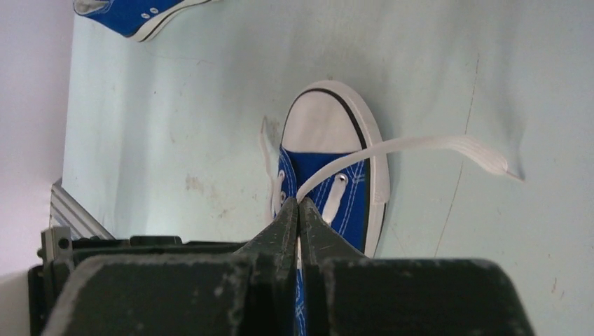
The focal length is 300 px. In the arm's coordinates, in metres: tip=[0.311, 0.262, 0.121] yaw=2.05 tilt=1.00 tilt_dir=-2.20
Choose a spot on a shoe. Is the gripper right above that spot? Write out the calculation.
Shoe: at (136, 17)
Going straight down, the gripper lands at: (365, 189)
Gap right in the image ≈ -0.274 m
Gap up in the image ≈ 0.191 m
Image right, in the arm's axes = (cos(yaw), sin(yaw)) = (cos(2.05), sin(2.05)) = (-0.461, 0.887)
Image up, in the arm's axes = (-sin(yaw), cos(yaw)) = (-0.887, -0.461)
Move = gap right * image right + gap up * image up = -0.274 * (-0.461, 0.887) + 0.191 * (-0.887, -0.461) = (-0.043, -0.331) m
Goal = tip + move = (0.311, 0.262) + (-0.043, -0.331) = (0.268, -0.069) m
Distance to move = sqrt((-0.043)^2 + (-0.331)^2) = 0.334 m
Lined up (within 0.02 m)? 0.334 >= 0.02, so no
